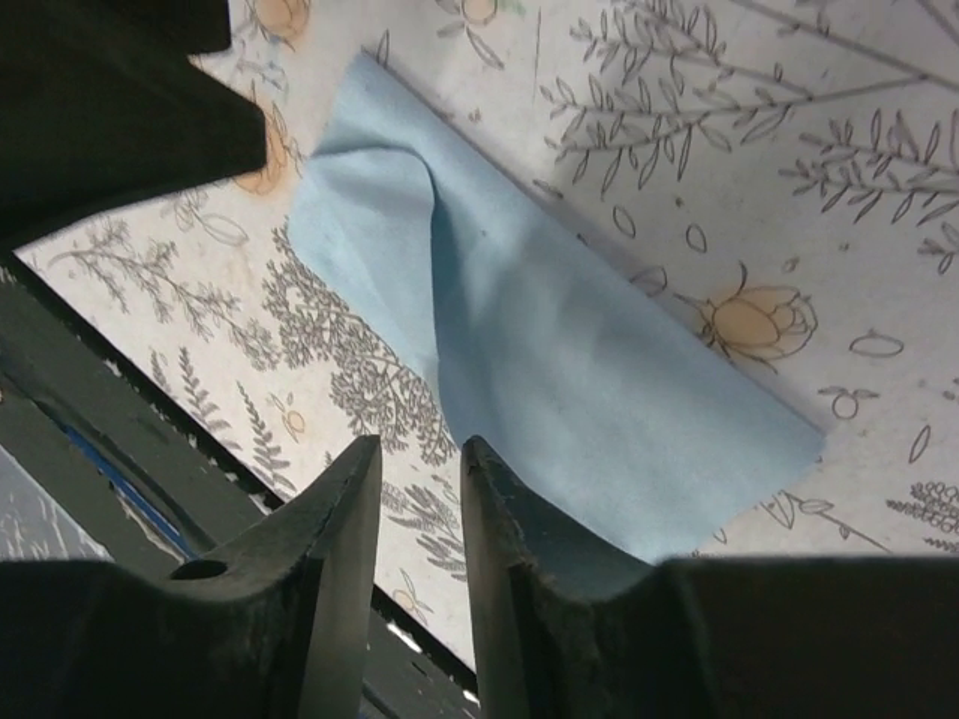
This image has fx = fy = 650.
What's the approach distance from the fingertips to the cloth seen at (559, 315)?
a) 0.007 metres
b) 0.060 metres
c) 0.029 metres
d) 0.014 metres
c
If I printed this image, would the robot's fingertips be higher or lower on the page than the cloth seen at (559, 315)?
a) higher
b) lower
b
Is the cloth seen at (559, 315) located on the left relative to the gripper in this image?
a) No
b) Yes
a
